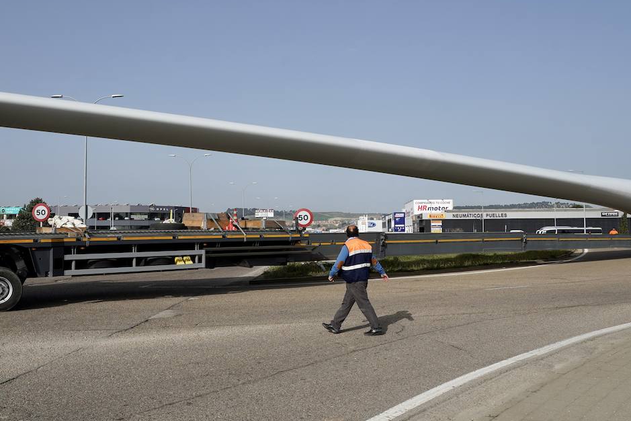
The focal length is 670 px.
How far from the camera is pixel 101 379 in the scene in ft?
23.7

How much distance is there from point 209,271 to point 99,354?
58.4 feet

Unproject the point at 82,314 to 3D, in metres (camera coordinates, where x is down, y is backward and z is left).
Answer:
(1.89, -12.10, 4.24)

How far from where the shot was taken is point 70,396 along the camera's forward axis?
6540 mm

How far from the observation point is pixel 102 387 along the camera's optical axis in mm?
6873

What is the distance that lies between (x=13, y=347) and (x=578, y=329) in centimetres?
828

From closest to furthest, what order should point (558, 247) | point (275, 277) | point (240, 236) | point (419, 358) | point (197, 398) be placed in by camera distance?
point (197, 398)
point (419, 358)
point (240, 236)
point (275, 277)
point (558, 247)

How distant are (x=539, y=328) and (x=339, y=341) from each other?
3385 millimetres

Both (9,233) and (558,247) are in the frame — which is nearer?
(9,233)

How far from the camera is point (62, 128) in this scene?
15.4m

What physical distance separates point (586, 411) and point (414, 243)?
51.3ft

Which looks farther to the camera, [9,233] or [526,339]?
[9,233]

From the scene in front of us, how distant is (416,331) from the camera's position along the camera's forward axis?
33.5ft

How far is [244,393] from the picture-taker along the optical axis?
6.64 meters

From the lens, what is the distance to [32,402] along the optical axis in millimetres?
6335

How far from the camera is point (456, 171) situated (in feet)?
71.8

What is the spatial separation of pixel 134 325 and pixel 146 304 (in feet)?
8.95

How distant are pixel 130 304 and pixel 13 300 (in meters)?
2.20

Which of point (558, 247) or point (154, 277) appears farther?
point (558, 247)

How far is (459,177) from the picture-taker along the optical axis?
22.5 m

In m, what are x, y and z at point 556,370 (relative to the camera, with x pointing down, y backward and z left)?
(1.79, -7.51, -2.71)

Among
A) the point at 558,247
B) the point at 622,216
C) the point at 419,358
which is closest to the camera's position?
the point at 419,358

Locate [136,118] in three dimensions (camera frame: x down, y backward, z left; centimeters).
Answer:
(-216, -1552, 420)
